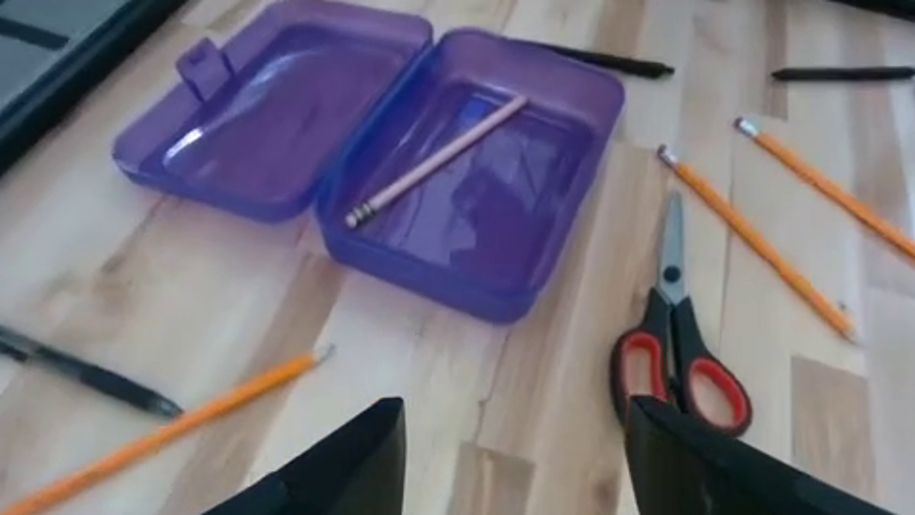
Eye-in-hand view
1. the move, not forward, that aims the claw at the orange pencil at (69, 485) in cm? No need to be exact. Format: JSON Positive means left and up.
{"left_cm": 19, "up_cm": -11}
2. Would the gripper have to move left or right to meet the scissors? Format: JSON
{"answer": "right"}
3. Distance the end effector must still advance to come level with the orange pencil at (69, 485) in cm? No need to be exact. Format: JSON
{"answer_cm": 14}
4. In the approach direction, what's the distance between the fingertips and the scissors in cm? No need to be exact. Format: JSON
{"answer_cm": 23}
